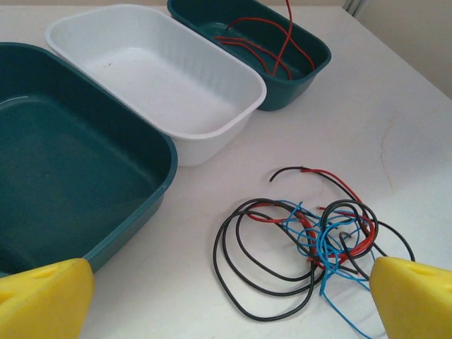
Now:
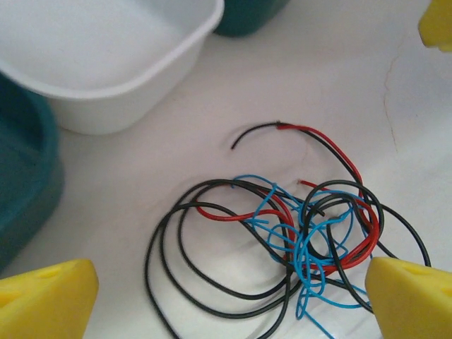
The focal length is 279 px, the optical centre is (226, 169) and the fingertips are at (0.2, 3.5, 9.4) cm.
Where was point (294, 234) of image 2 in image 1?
[314, 234]
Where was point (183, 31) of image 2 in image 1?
[237, 107]
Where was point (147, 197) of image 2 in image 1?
[213, 208]
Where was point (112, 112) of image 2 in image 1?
[199, 150]
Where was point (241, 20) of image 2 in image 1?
[273, 101]
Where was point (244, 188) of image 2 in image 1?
[280, 206]
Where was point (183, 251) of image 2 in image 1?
[240, 241]
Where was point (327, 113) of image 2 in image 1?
[337, 163]
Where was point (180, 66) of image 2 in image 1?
[238, 127]
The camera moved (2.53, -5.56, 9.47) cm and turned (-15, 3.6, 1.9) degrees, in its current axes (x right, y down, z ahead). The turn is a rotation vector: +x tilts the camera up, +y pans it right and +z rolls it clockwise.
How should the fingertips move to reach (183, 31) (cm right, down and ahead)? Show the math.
Same point in image 1: (237, 107)
Lens distortion: small
With the camera's turn undone = (237, 107) rotated by (15, -3.6, -1.9) degrees = (216, 24)
Shift in x = 216 - 183 = 33 px
Pixels from centre = 216 - 226 = -10 px
Depth = (focal length * move right - pixels from centre * move ahead) / shift = (279 * 2.53 - (-10) * 9.47) / 33 = (705.87 - (-94.7)) / 33 = 800.57 / 33 = 24.3 cm
Right of the camera = (x - centre x) * depth / focal length = (183 - 226) * 24.3 / 279 = -3.7 cm
Down from the camera = (y - centre y) * depth / focal length = (31 - 169) * 24.3 / 279 = -12.0 cm
Offset = (right, down, depth) - fingertips = (-3.7, -12.0, 24.3) - (0.2, 3.5, 9.4) = (-3.9, -15.5, 14.9) cm
Would the fingertips close on that exact spot? no
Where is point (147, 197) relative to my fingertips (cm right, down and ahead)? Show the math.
Same point in image 1: (213, 208)
Lens distortion: small
With the camera's turn undone = (213, 208) rotated by (15, -3.6, -1.9) degrees = (195, 135)
Shift in y = 135 - 197 = -62 px
Pixels from centre = 135 - 169 = -34 px
Depth = (focal length * move down - pixels from centre * move ahead) / shift = (279 * (-5.56) - (-34) * 9.47) / (-62) = (-1551.24 - (-321.98)) / (-62) = -1229.26 / (-62) = 19.8 cm
Right of the camera = (x - centre x) * depth / focal length = (147 - 226) * 19.8 / 279 = -5.6 cm
Down from the camera = (y - centre y) * depth / focal length = (197 - 169) * 19.8 / 279 = 2.0 cm
Offset = (right, down, depth) - fingertips = (-5.6, 2.0, 19.8) - (0.2, 3.5, 9.4) = (-5.8, -1.5, 10.4) cm
Would the fingertips close on that exact spot? no
